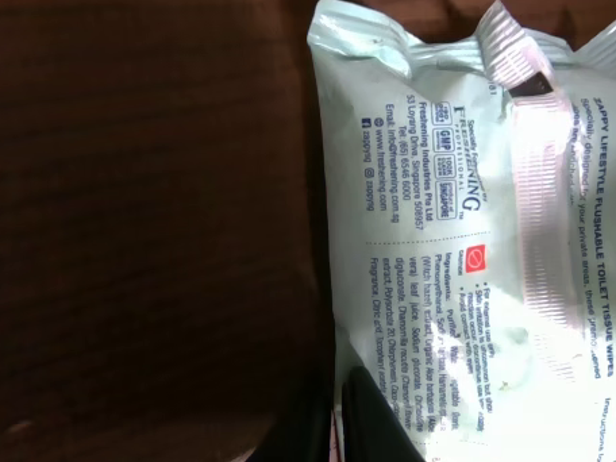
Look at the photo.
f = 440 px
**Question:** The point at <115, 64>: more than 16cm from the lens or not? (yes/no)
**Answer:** No.

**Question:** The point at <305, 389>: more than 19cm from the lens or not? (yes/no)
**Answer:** No.

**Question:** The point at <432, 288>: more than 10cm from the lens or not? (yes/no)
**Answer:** No.

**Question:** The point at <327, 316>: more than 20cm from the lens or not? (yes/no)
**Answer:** No.

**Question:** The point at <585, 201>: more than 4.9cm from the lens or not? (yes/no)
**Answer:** Yes.

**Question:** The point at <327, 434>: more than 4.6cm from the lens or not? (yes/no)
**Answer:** Yes.

